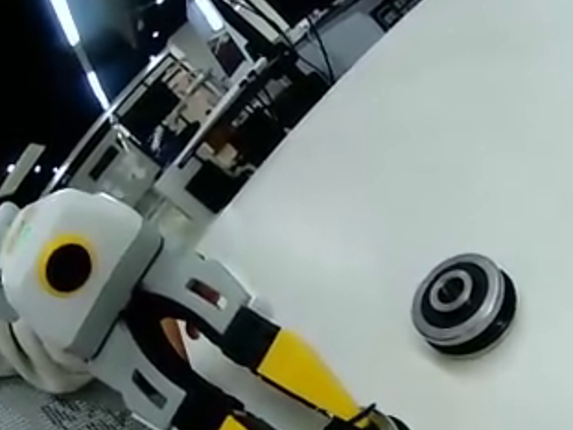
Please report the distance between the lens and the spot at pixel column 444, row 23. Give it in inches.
Close to 19.0 in.
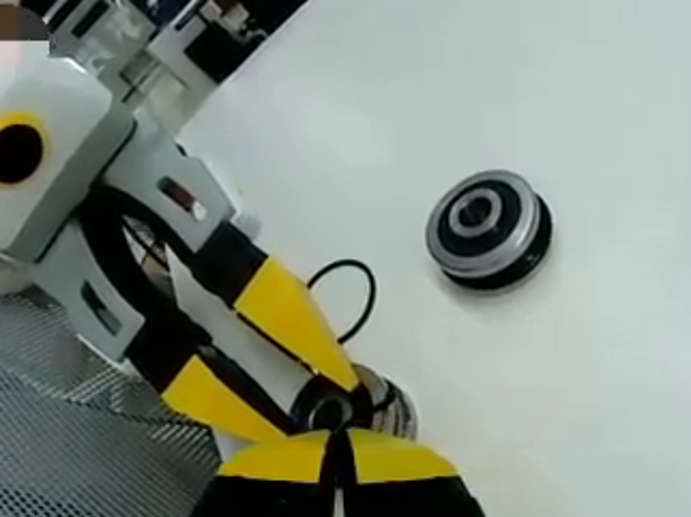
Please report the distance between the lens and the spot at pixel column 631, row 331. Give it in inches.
Close to 4.4 in.
